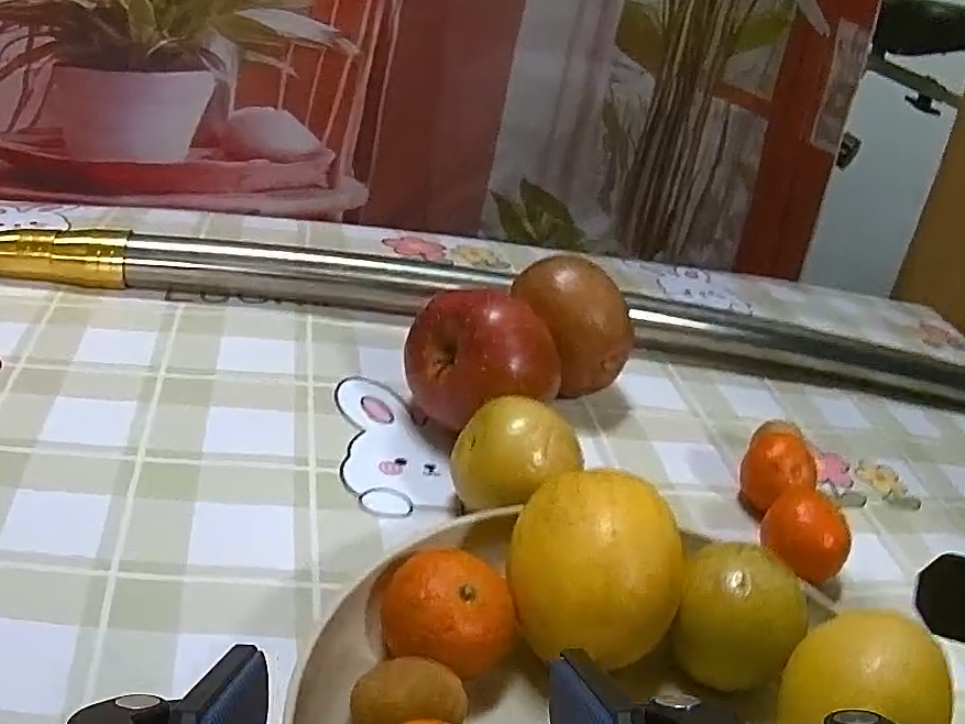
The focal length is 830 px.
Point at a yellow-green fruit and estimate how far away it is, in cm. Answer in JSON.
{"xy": [514, 452], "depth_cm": 28.0}
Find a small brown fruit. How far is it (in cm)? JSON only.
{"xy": [407, 697], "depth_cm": 20.0}
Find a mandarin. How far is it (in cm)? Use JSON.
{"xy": [449, 611], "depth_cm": 21.7}
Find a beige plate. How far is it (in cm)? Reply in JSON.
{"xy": [308, 717], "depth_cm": 19.4}
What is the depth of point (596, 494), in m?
0.232
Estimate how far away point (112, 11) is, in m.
0.573
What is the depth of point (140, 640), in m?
0.232
